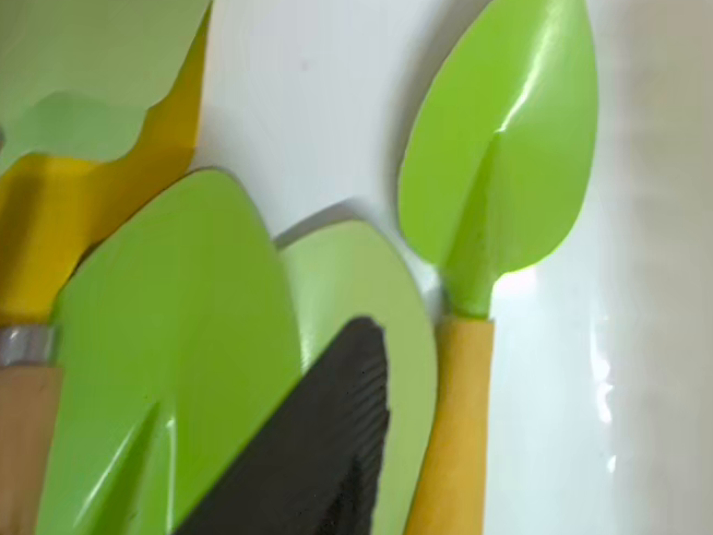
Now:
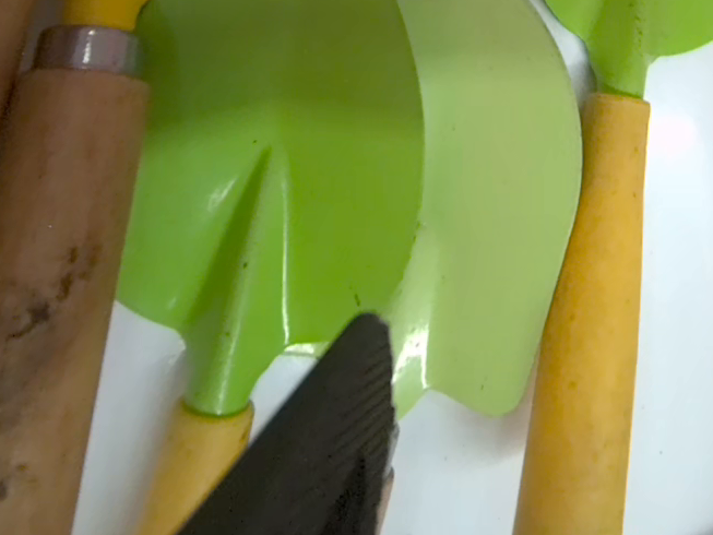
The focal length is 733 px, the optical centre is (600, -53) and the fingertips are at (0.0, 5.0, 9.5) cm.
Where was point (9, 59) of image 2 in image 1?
out of view
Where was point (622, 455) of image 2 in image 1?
out of view
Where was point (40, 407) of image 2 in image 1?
out of view
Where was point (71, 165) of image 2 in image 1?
out of view
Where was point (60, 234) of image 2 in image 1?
out of view
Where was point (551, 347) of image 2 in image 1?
out of view
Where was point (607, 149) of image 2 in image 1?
[458, 367]
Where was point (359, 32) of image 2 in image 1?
[245, 295]
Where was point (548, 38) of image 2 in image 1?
[408, 274]
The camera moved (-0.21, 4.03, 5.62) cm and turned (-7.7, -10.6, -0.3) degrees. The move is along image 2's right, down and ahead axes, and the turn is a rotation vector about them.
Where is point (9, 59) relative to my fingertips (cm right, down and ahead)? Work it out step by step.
In image 1: out of view, so can't triangulate
Depth ≈ 12.9 cm
Right of the camera ≈ -10.5 cm
Down from the camera ≈ 1.8 cm
Offset = (right, down, depth) - fingertips = (-10.5, 1.8, 12.9) - (0.0, 5.0, 9.5) = (-10.5, -3.2, 3.4) cm
Between the fingers? no
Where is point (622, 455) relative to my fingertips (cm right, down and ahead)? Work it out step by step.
In image 1: out of view, so can't triangulate
Depth ≈ 17.0 cm
Right of the camera ≈ 0.5 cm
Down from the camera ≈ 11.1 cm
Offset = (right, down, depth) - fingertips = (0.5, 11.1, 17.0) - (0.0, 5.0, 9.5) = (0.5, 6.1, 7.5) cm
Between the fingers? no
